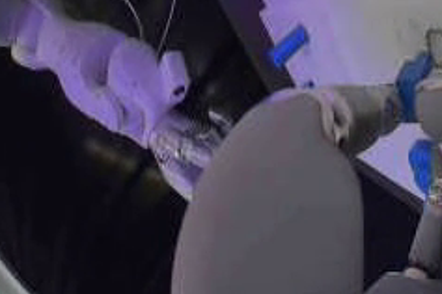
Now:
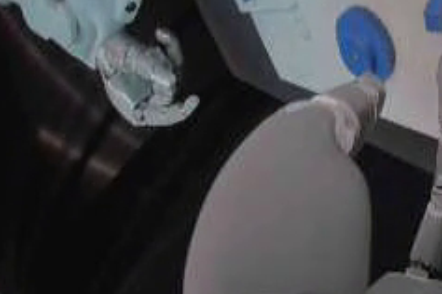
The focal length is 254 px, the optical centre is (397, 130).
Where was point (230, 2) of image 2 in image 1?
[284, 70]
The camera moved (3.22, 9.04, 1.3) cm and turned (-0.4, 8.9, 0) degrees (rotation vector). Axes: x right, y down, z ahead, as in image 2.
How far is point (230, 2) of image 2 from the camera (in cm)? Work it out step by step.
Same point in image 1: (284, 70)
Lens distortion: too large to triangulate
Estimated depth ≈ 36.1 cm
